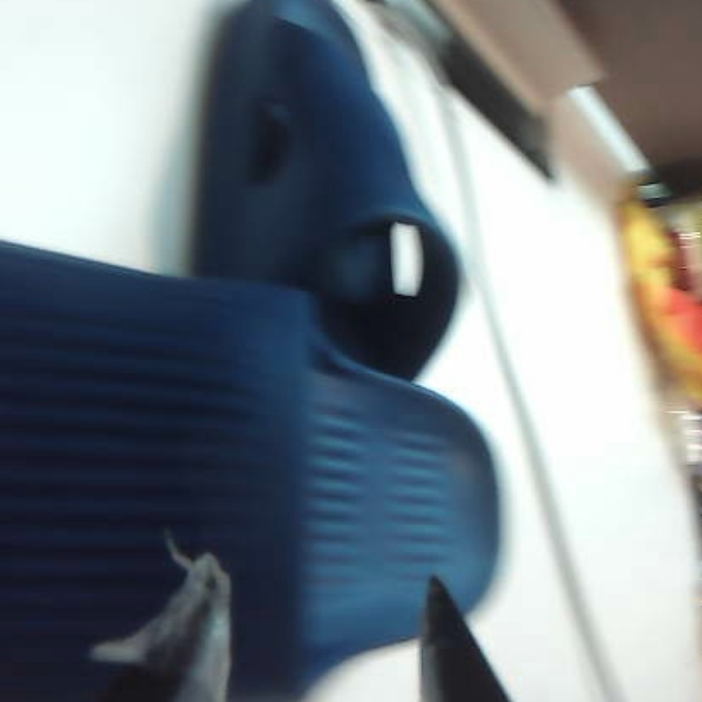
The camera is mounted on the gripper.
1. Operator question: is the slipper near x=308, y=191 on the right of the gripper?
No
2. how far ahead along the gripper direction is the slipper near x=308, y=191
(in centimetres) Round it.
19 centimeters
